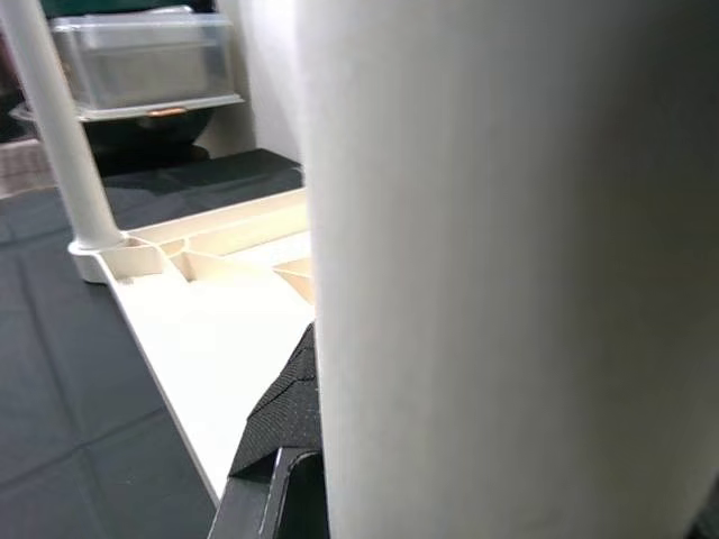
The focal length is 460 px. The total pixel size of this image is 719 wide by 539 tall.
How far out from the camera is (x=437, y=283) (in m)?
0.049

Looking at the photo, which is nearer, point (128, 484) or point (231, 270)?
point (128, 484)

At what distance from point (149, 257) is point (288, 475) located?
34.2 centimetres

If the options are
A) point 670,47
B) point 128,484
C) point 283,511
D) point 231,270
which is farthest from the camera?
point 231,270

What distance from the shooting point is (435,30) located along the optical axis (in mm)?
42

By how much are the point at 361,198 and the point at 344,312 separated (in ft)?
0.049

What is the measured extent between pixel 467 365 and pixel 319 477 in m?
0.029

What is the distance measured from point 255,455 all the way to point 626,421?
4.8 cm

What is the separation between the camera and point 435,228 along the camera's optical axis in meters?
0.047

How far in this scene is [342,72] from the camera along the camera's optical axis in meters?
0.046

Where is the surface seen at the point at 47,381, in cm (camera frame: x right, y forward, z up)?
(-19.3, 27.8, -7.3)

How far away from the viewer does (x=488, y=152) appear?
0.140 feet

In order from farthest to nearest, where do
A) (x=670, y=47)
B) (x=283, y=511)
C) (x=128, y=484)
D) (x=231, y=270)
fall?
(x=231, y=270)
(x=128, y=484)
(x=283, y=511)
(x=670, y=47)

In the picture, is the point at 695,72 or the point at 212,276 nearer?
the point at 695,72

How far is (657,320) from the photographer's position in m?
0.046

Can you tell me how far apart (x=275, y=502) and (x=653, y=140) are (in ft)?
0.199

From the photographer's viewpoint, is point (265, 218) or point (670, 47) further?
point (265, 218)

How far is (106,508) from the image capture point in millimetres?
204

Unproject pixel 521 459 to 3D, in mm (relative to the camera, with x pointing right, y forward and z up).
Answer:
(19, 54, -23)

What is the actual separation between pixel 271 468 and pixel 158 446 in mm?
204

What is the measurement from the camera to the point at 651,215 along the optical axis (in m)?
0.043

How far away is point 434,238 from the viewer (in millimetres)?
47

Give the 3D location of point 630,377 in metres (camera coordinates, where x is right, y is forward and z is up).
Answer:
(0.030, 0.049, -0.013)
